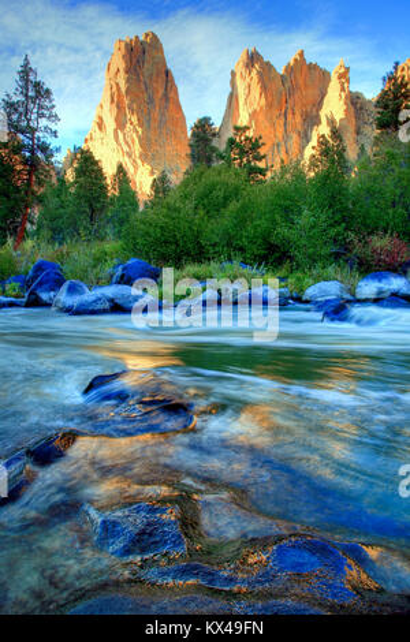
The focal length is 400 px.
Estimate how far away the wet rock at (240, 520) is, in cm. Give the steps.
Edge pixels: (207, 534), (294, 528)
True size ≈ 29.3 cm
Apparent size = sqrt((294 - 207)^2 + (534 - 528)^2) = 87 px
Depth = focal length * true size / apparent size = 400 * 29.3 / 87 = 134.7 cm
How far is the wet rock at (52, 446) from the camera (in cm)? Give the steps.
Edge pixels: (28, 459), (78, 435)
True size ≈ 26.1 cm
Apparent size = sqrt((78 - 28)^2 + (459 - 435)^2) = 55 px
Depth = focal length * true size / apparent size = 400 * 26.1 / 55 = 189.8 cm
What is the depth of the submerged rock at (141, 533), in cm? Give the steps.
Edge pixels: (92, 531), (180, 528)
True size ≈ 27.5 cm
Apparent size = sqrt((180 - 92)^2 + (531 - 528)^2) = 88 px
Depth = focal length * true size / apparent size = 400 * 27.5 / 88 = 125.0 cm
